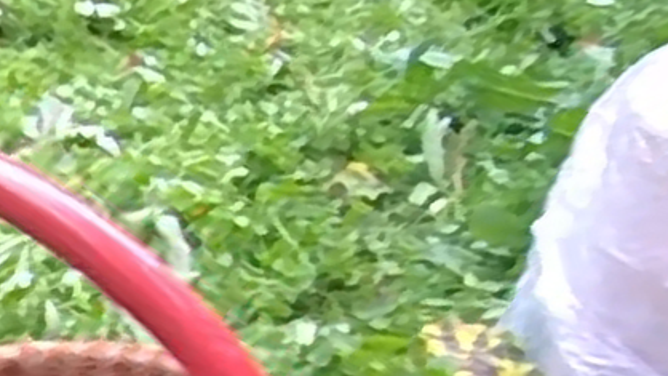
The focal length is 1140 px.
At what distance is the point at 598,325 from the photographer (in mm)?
655

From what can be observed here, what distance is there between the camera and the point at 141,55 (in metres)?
1.643

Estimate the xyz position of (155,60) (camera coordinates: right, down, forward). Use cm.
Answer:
(-25.5, -18.3, 162.0)

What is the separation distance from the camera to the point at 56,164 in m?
1.286

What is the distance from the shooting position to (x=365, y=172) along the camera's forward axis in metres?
1.235

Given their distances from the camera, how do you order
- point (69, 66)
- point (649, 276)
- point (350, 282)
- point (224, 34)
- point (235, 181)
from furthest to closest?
point (224, 34) → point (69, 66) → point (235, 181) → point (350, 282) → point (649, 276)

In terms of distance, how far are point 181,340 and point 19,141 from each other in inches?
42.43

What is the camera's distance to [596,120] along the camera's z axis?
0.699 m

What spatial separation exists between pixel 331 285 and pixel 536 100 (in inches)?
16.96

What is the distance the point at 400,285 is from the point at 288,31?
78.0 cm

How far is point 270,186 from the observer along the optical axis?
1169 mm

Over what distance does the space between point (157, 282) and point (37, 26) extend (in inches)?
55.11

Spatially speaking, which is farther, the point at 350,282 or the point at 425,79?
the point at 425,79

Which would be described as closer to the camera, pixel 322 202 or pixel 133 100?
pixel 322 202

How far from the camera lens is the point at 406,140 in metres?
1.287

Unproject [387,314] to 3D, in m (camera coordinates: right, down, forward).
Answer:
(0.046, 0.110, 1.009)

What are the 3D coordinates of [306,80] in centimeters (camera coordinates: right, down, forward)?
(-3.5, -13.4, 142.7)

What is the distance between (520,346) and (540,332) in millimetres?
20

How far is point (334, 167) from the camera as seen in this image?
123.4 centimetres

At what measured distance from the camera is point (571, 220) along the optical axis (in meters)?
0.696

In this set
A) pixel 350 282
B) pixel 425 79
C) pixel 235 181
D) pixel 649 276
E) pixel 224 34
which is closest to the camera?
pixel 649 276

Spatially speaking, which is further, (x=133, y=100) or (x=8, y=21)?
(x=8, y=21)

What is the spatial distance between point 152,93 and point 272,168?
357mm
